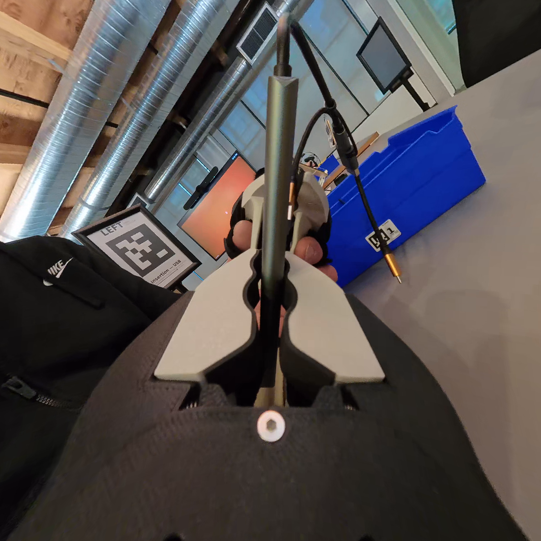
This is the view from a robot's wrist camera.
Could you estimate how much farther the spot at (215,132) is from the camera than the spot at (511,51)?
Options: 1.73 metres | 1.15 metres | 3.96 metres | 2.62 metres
3.96 metres
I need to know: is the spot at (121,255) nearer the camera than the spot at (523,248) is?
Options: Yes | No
No
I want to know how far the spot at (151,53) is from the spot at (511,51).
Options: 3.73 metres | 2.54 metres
3.73 metres
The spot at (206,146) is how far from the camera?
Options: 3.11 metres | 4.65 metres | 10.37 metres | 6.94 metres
4.65 metres
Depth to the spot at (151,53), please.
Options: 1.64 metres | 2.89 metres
2.89 metres
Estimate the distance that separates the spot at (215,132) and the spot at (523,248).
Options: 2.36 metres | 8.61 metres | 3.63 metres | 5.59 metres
5.59 metres
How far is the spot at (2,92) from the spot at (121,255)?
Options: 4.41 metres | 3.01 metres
3.01 metres
